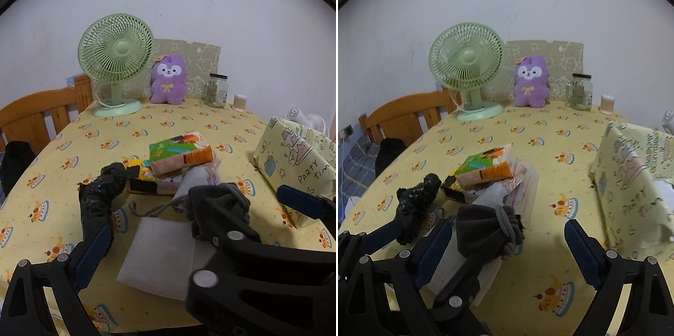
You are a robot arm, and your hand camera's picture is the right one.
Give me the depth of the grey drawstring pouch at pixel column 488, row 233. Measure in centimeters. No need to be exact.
12
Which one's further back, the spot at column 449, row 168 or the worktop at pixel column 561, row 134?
worktop at pixel column 561, row 134
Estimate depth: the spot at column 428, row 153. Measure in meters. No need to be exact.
0.36
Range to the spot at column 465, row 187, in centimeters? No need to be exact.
20
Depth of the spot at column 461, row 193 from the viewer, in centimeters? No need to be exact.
20
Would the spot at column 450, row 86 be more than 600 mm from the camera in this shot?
No.
